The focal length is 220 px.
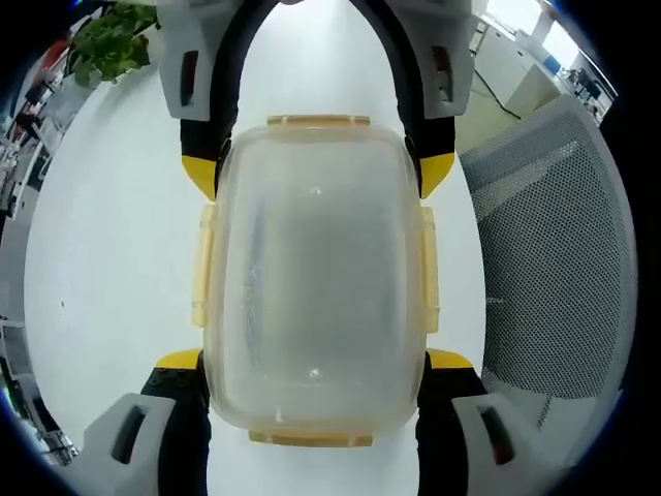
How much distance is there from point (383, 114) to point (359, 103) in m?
0.031

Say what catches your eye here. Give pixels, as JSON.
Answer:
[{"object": "white table", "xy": [114, 269]}, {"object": "yellow latches", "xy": [428, 271]}, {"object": "mesh chair", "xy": [547, 258]}]

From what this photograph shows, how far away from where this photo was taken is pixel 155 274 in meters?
0.169

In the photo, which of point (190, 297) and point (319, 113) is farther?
point (319, 113)

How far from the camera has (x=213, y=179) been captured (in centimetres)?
11.0

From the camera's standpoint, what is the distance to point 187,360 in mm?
76

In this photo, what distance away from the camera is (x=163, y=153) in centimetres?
20.2

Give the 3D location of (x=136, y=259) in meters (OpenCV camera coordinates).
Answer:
(-0.204, 0.010, 0.172)

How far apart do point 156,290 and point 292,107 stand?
0.799 feet

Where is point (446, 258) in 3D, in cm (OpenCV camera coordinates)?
(10.5, 0.7, 16.9)

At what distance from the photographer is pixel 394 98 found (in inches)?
8.49

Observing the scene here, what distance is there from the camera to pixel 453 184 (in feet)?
0.609

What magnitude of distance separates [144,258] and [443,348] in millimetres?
301

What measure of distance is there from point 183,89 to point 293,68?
26.0cm

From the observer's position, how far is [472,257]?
16.8 cm

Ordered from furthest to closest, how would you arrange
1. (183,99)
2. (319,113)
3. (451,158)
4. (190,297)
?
(319,113)
(190,297)
(451,158)
(183,99)

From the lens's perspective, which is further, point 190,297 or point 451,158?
point 190,297

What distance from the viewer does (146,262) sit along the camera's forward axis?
0.562 ft
